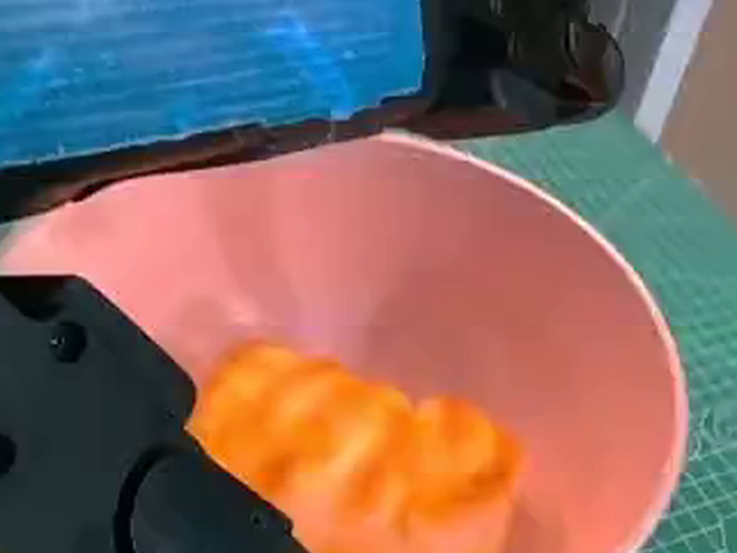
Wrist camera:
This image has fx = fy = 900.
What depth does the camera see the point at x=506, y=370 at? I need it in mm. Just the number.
325
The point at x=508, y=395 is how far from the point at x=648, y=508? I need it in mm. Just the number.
101
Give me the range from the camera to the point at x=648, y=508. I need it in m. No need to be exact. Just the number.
0.22
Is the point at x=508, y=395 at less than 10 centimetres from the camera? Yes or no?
No.
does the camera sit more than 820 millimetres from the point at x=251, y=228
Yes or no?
No.
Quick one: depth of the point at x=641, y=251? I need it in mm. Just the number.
451
